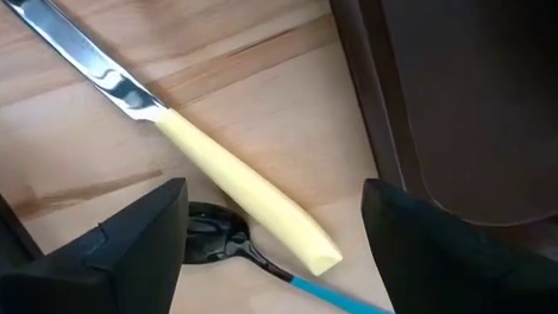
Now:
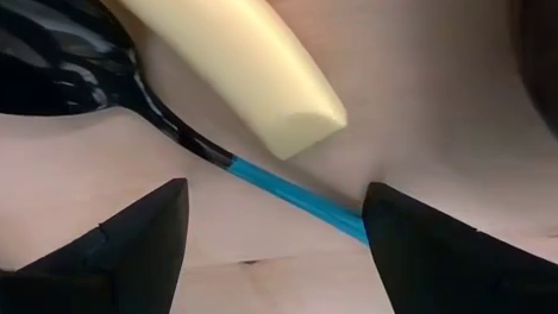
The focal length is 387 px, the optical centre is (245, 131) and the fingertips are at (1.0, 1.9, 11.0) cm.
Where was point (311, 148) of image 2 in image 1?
[328, 269]
